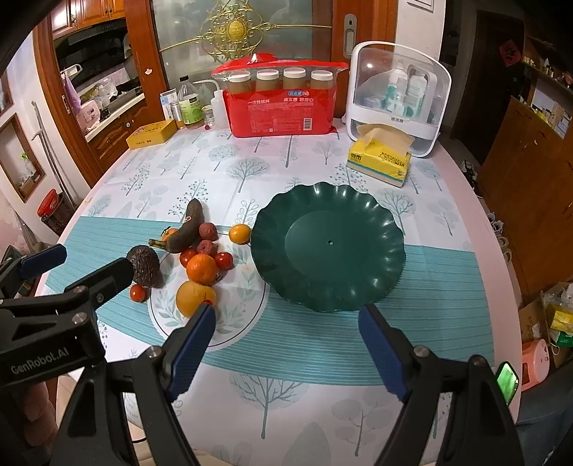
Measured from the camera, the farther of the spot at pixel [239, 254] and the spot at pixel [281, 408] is the spot at pixel [239, 254].
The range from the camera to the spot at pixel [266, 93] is 466 mm.
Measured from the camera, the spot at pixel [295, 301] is 268 mm away.
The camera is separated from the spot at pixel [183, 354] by 74 mm.
